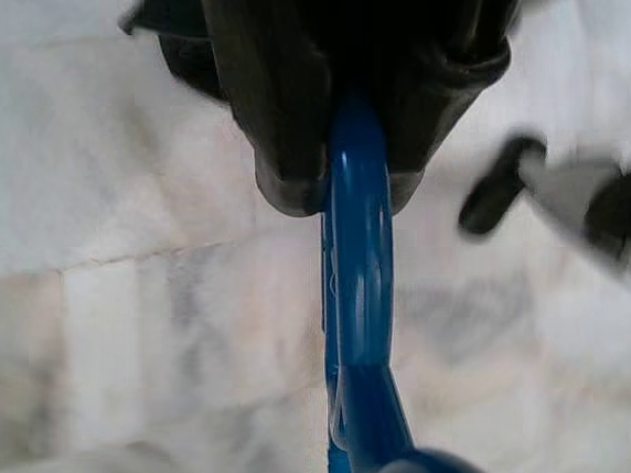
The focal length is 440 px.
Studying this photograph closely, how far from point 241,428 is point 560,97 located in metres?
0.72

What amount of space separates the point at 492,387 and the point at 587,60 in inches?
21.44

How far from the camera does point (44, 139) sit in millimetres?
606

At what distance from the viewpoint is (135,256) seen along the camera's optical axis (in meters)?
0.64

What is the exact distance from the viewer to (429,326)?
71.1 cm

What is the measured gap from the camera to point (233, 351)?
2.240ft

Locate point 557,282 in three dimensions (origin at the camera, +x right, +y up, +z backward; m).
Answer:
(0.401, -0.077, -0.729)

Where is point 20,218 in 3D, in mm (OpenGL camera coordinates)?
(-420, 25, -618)

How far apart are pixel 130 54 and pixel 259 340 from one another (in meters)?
0.45

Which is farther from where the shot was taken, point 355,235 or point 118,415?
point 118,415

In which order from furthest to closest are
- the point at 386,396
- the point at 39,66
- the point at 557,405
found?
the point at 557,405 → the point at 39,66 → the point at 386,396

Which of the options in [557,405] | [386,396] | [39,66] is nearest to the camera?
[386,396]

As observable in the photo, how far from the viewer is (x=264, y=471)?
0.73 m

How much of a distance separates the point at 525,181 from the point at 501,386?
36.0 centimetres

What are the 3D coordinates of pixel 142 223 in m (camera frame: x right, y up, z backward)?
(-0.250, 0.019, -0.635)

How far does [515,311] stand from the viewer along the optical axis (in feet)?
2.38

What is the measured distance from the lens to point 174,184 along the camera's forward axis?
2.070 feet

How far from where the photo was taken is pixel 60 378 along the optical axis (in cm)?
66.4

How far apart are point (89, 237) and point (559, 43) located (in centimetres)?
74.9

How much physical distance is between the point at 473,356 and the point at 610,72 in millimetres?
494

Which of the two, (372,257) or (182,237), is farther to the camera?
(182,237)

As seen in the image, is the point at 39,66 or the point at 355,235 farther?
the point at 39,66

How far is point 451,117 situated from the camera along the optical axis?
0.07 meters
